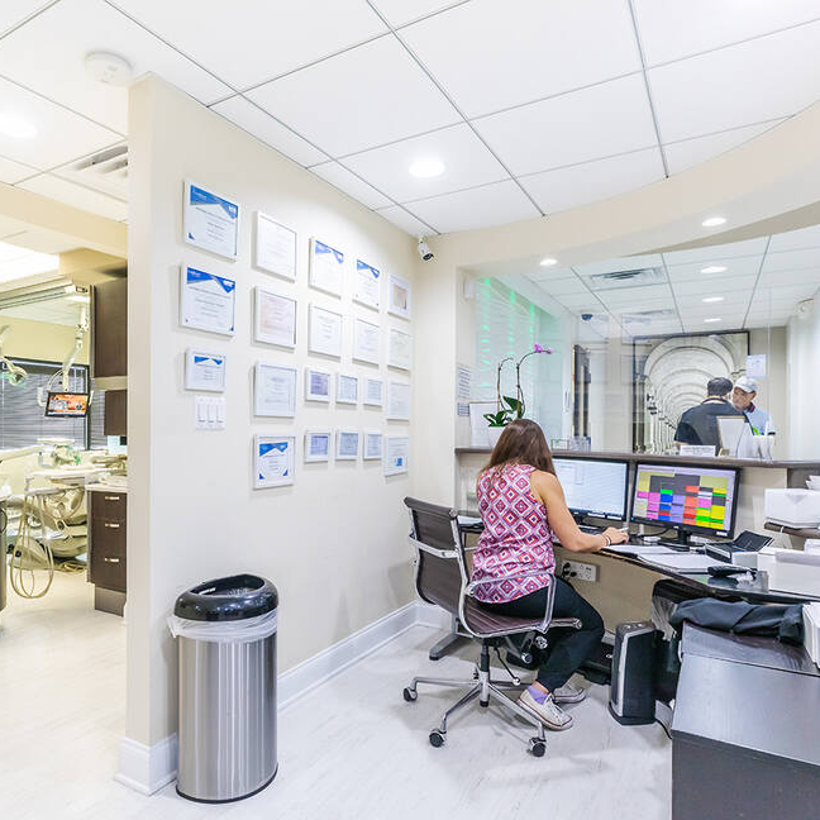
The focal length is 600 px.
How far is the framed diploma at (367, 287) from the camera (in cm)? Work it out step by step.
Edges: (368, 263), (367, 307)
Physical span ≈ 24.8 cm
Span in the image = √((368 - 367)² + (307 - 263)²) = 44 px
Distance = focal length × physical span / span in the image = 600 × 24.8 / 44 = 338.2 cm
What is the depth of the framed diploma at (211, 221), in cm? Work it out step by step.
Edges: (186, 183), (234, 261)
Physical span ≈ 35.8 cm
Span in the image = √((234 - 186)² + (261 - 183)²) = 92 px
Distance = focal length × physical span / span in the image = 600 × 35.8 / 92 = 233.5 cm
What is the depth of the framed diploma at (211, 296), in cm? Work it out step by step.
Edges: (207, 271), (207, 333)
Physical span ≈ 23.9 cm
Span in the image = 333 - 271 = 62 px
Distance = focal length × physical span / span in the image = 600 × 23.9 / 62 = 231.3 cm
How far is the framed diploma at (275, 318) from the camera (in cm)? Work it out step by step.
Edges: (275, 293), (275, 346)
Physical span ≈ 24.0 cm
Span in the image = 346 - 293 = 53 px
Distance = focal length × physical span / span in the image = 600 × 24.0 / 53 = 271.7 cm
